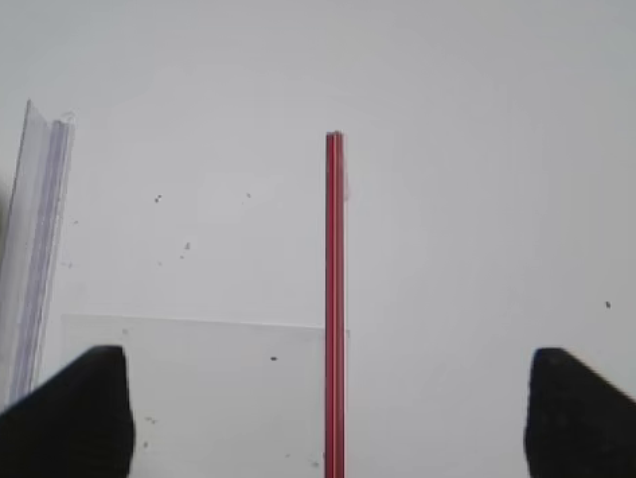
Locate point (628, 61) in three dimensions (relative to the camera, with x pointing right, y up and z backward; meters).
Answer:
(0.198, 0.113, -0.414)

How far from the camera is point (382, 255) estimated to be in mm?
374

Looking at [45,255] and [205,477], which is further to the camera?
[45,255]

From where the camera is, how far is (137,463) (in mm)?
340

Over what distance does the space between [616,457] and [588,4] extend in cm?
40.9

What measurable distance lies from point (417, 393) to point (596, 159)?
17.9cm

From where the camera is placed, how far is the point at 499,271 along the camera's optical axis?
372mm

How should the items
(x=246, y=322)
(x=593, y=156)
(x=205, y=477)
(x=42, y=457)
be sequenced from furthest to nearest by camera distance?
1. (x=593, y=156)
2. (x=246, y=322)
3. (x=205, y=477)
4. (x=42, y=457)

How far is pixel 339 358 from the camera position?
357 millimetres

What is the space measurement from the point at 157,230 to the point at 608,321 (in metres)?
0.26

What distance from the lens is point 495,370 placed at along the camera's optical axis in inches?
14.01

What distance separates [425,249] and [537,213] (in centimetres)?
7.0

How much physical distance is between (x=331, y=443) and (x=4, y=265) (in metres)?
0.20

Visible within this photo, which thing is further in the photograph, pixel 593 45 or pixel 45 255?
pixel 593 45

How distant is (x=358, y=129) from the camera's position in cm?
39.7

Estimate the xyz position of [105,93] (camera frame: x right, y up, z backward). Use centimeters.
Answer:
(-12.9, 8.9, -40.2)

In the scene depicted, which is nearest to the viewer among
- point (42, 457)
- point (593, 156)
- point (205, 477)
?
point (42, 457)

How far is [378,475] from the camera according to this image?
0.34m

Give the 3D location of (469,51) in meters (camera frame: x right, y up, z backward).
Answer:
(0.097, 0.119, -0.415)

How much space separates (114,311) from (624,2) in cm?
37.4

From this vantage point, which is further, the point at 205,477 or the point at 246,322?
the point at 246,322

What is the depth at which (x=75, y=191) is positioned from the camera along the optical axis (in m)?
0.38

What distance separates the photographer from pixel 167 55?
41.0 cm
